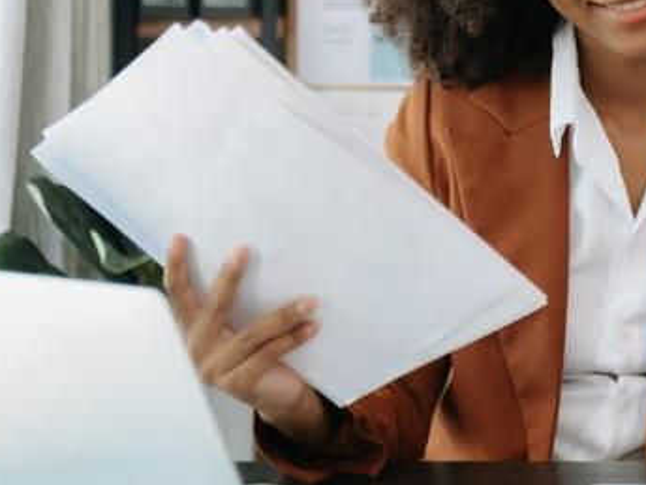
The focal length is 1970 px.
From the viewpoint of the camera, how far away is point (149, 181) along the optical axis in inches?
40.0

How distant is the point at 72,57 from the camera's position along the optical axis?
264cm

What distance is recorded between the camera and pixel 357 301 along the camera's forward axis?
3.40ft

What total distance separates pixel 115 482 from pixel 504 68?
69 cm

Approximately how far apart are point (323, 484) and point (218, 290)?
20 centimetres

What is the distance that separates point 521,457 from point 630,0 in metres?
0.34

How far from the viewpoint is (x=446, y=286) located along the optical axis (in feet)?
3.33

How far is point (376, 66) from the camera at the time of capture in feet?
9.47

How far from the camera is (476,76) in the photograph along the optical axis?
1.51 m

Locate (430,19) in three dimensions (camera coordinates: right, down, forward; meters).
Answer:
(0.08, -0.17, 1.52)

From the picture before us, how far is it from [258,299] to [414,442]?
0.38 m

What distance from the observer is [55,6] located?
8.44ft

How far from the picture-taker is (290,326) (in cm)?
105

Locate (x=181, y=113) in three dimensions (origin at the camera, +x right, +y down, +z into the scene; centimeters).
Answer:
(-7, -6, 99)

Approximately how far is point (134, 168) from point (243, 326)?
11 cm

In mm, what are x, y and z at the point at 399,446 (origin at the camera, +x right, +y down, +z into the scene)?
(55, 142, 1387)

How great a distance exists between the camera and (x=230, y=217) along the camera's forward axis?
1016mm
